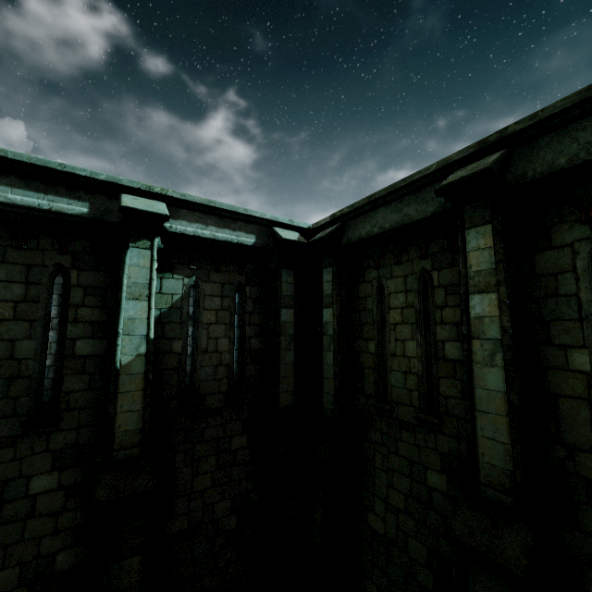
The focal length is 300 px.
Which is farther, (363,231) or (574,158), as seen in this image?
(363,231)

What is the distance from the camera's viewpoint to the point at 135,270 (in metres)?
5.22

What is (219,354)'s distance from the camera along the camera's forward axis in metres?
6.37

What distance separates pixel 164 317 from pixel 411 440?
512cm

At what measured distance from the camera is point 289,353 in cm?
678

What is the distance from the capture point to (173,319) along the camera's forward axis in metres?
5.92

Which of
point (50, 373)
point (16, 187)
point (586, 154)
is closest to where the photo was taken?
point (586, 154)

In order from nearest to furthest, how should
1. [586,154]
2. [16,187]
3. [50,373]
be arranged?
[586,154] < [16,187] < [50,373]

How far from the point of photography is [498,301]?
3.80 meters

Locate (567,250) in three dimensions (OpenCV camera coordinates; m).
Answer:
(3.32, -0.56, 3.62)

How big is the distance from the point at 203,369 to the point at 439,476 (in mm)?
4658

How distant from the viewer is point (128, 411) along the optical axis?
16.3ft

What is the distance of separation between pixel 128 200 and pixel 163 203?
67 centimetres

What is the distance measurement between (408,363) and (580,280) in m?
2.69

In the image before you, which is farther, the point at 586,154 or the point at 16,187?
the point at 16,187

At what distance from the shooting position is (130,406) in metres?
4.98

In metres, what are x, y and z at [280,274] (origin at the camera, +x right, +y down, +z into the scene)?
(-0.35, -0.50, 6.81)

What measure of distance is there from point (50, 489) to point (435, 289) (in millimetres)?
6989

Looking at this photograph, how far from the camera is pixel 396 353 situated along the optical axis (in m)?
5.60

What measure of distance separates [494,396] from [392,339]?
2096 millimetres

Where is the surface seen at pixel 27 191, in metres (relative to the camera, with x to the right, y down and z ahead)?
(-4.27, -1.67, 4.71)

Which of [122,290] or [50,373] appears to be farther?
[50,373]

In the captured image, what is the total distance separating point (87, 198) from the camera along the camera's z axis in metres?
5.14
